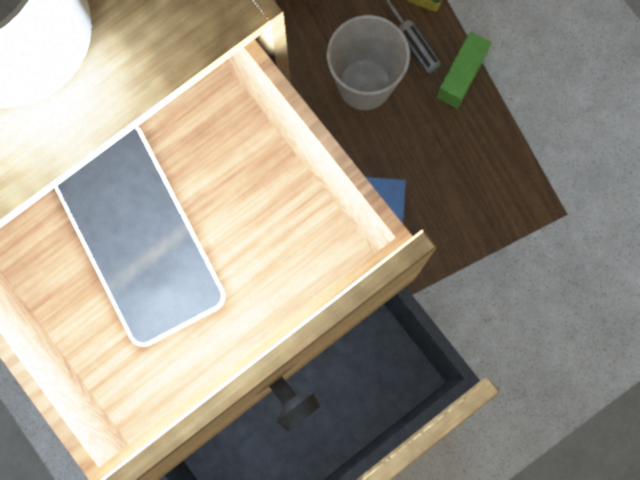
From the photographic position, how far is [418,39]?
1221 mm

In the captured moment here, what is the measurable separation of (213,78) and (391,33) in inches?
18.30

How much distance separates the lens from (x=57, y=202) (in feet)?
2.335

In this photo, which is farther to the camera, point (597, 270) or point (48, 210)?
point (597, 270)

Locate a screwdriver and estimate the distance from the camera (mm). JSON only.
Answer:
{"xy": [418, 43], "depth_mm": 1220}

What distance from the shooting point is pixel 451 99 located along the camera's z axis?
120.8 centimetres

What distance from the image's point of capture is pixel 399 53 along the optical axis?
1.160 meters

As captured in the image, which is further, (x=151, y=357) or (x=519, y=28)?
(x=519, y=28)

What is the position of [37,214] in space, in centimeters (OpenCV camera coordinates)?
(-19.1, -1.7, 71.1)

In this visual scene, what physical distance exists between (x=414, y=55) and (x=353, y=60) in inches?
2.82

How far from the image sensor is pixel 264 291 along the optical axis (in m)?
0.701

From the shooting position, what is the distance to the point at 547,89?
1233 mm

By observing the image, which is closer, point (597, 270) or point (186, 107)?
point (186, 107)

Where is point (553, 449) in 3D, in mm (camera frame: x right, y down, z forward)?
(452, 405, 2030)

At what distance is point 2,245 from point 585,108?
75.6 cm

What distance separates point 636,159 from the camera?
121.9 centimetres

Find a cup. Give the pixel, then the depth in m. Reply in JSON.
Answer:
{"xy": [367, 60], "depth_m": 1.234}

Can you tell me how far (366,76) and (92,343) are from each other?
0.629m

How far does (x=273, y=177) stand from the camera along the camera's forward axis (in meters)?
0.713
